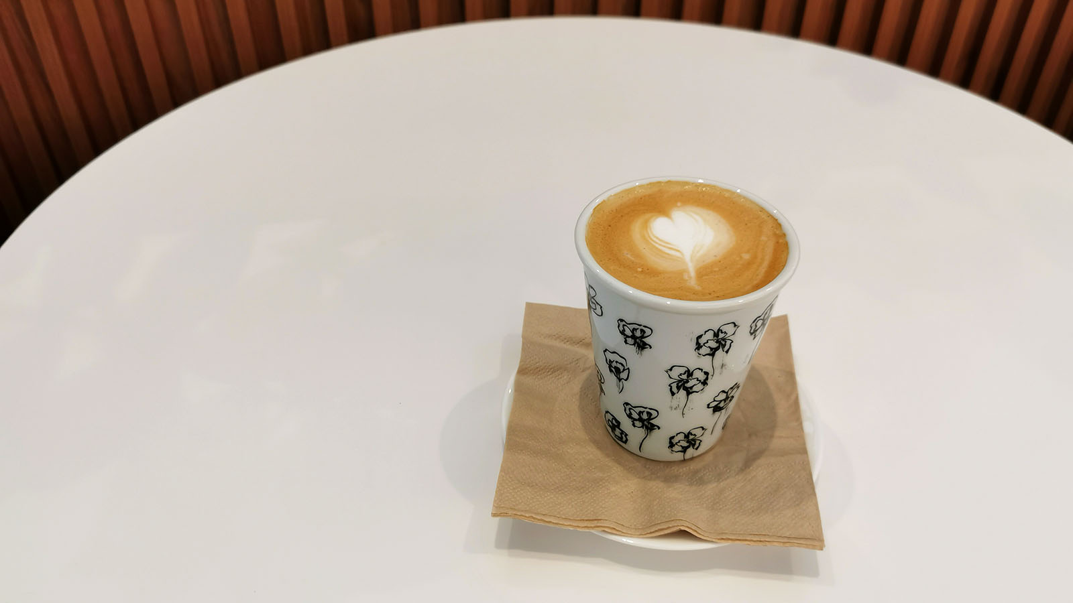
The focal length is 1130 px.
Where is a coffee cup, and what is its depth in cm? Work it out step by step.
Pixel: (677, 333)
Opposite edges: (652, 458), (703, 179)
Size in pixels = √((703 - 652)² + (458 - 179)²) = 284 px
Actual size ≈ 11.4 cm
Distance from the camera = focal length × actual size / size in pixels = 1130 × 11.4 / 284 = 45.4 cm
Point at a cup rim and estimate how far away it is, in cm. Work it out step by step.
Pixel: (684, 303)
Opposite edges: (574, 244), (795, 264)
Size in pixels = √((795 - 574)² + (264 - 244)²) = 222 px
Actual size ≈ 8.4 cm
Distance from the camera = focal length × actual size / size in pixels = 1130 × 8.4 / 222 = 42.8 cm
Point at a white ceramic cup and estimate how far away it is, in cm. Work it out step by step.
Pixel: (673, 350)
Opposite edges: (649, 457), (707, 180)
Size in pixels = √((707 - 649)² + (457 - 180)²) = 283 px
Actual size ≈ 11.3 cm
Distance from the camera = focal length × actual size / size in pixels = 1130 × 11.3 / 283 = 45.1 cm
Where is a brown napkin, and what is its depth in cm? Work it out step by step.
Pixel: (643, 487)
Opposite edges: (511, 423), (810, 484)
Size in pixels = √((810 - 511)² + (484 - 423)²) = 305 px
Actual size ≈ 12.6 cm
Distance from the camera = focal length × actual size / size in pixels = 1130 × 12.6 / 305 = 46.7 cm
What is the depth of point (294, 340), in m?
0.53
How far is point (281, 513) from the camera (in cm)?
45.4
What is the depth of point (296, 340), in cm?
53.4
